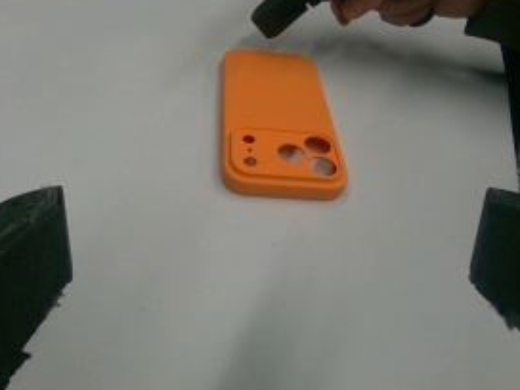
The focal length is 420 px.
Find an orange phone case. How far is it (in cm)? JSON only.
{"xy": [281, 155], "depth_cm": 25.8}
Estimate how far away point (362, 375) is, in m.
0.178
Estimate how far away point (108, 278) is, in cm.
19.5
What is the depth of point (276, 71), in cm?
32.1
